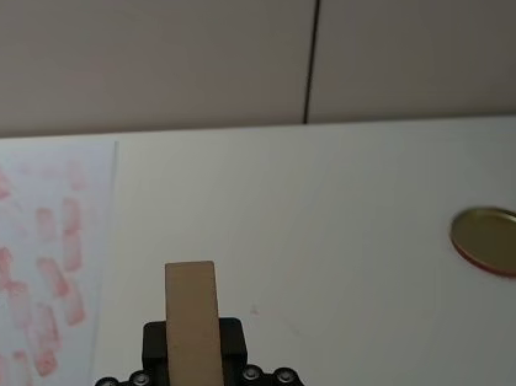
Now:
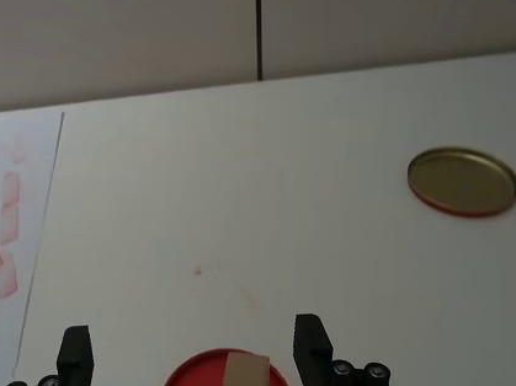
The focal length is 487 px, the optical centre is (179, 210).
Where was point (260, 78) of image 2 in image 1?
[306, 120]
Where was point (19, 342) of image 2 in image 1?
[89, 370]
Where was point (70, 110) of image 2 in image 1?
[124, 139]
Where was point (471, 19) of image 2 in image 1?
[510, 80]
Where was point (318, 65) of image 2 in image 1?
[361, 113]
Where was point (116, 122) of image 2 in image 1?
[169, 155]
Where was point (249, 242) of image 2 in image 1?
[303, 286]
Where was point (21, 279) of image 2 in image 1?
[87, 308]
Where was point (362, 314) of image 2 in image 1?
[412, 364]
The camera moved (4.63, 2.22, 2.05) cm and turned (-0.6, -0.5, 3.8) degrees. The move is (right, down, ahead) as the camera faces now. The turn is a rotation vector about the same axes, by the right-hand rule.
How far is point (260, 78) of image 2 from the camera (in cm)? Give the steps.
Same point in image 1: (306, 120)
Lens distortion: small
With the camera's turn undone = (306, 120) rotated by (0.6, 0.5, -3.8) degrees = (304, 106)
Shift in x = 304 - 260 = 44 px
Pixels from centre = 304 - 179 = 125 px
Depth = (focal length × move right - pixels from centre × move ahead) / shift = (487 × 4.63 - 125 × 2.05) / 44 = (2254.81 - 256.25) / 44 = 1998.56 / 44 = 45.4 cm
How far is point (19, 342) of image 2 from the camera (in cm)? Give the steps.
Same point in image 1: (89, 370)
Lens distortion: small
With the camera's turn undone = (89, 370) rotated by (0.6, 0.5, -3.8) degrees = (104, 370)
Shift in x = 104 - 19 = 85 px
Pixels from centre = 104 - 179 = -75 px
Depth = (focal length × move right - pixels from centre × move ahead) / shift = (487 × 4.63 - (-75) × 2.05) / 85 = (2254.81 - (-153.75)) / 85 = 2408.56 / 85 = 28.3 cm
